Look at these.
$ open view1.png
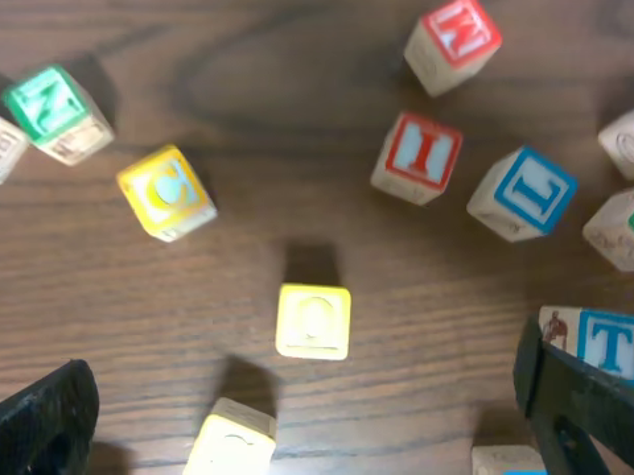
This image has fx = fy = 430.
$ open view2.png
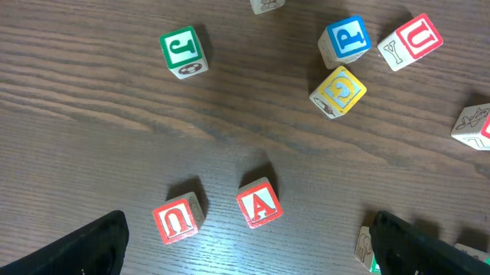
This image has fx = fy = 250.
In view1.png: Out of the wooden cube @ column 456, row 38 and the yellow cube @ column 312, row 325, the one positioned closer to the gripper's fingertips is the yellow cube.
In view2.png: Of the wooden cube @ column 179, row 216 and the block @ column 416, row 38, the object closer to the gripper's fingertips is the wooden cube.
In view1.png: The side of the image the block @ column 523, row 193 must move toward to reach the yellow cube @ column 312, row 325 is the left.
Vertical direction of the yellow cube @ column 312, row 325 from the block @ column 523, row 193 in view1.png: down
